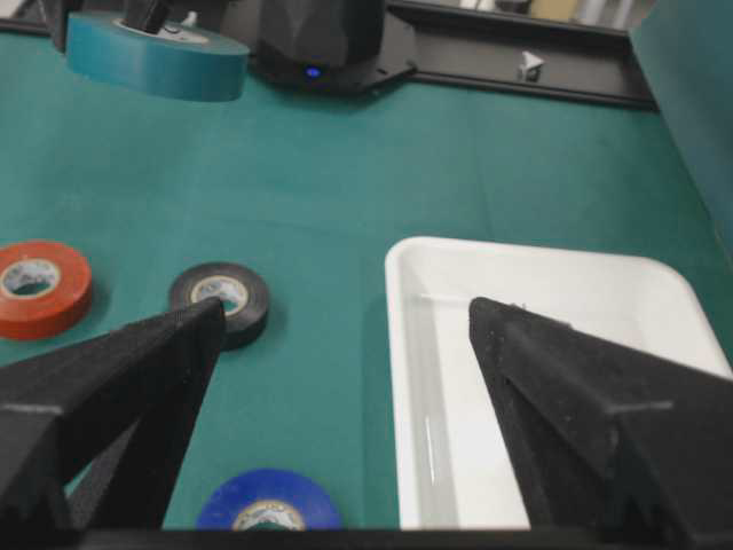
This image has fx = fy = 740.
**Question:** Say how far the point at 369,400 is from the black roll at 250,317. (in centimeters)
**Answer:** 9.1

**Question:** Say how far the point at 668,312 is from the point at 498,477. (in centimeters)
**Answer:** 18.8

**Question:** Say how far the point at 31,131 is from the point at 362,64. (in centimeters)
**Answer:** 31.3

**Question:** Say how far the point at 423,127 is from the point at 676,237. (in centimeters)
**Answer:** 24.8

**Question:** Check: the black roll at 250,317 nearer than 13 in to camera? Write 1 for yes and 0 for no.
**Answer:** 0

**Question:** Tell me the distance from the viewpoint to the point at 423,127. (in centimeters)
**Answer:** 70.7

